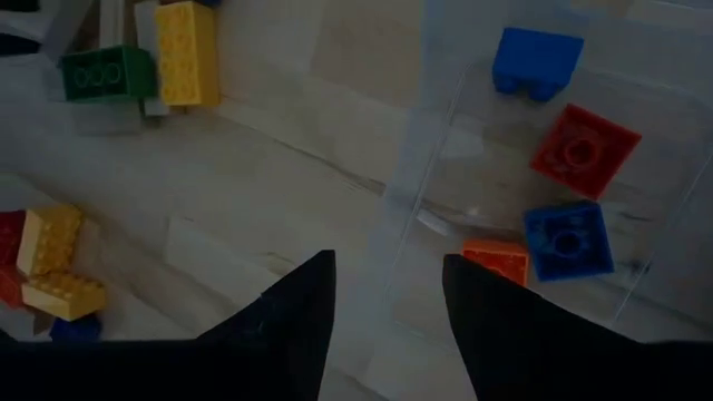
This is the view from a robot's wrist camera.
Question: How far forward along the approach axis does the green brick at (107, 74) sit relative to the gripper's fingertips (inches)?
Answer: 6.2 inches

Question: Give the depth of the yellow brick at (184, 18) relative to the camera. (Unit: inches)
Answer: 9.0 inches

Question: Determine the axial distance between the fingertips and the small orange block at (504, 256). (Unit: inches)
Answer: 2.4 inches

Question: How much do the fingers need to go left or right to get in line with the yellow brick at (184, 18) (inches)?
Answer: 4.8 inches left

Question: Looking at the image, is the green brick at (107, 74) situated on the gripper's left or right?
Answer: left

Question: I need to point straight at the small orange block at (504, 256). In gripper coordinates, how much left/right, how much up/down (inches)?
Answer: 2.4 inches right and 1.3 inches down

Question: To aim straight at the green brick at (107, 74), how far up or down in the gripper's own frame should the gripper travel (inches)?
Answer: 2.0 inches up

